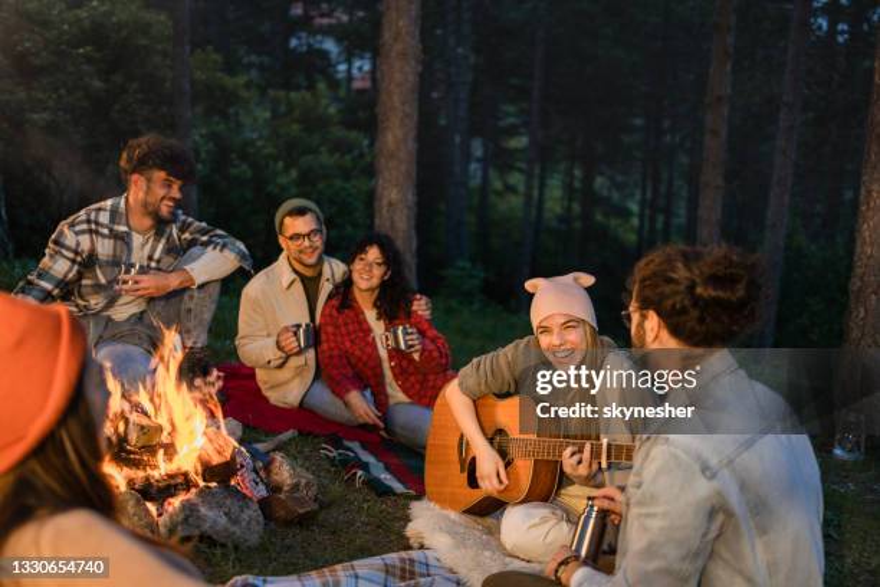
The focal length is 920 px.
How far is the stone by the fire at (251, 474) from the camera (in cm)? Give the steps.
Endpoints: (235, 447), (262, 499)
Physical size ≈ 30.8 cm
Apparent size = √((262 − 235)² + (499 − 447)²) = 59 px
Distance from the camera = focal length × physical size / apparent size = 920 × 30.8 / 59 = 480.3 cm
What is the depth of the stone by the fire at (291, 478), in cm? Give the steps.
Endpoints: (265, 478), (315, 478)
Physical size ≈ 27.4 cm
Apparent size = 315 − 265 = 50 px
Distance from the camera = focal length × physical size / apparent size = 920 × 27.4 / 50 = 504.2 cm
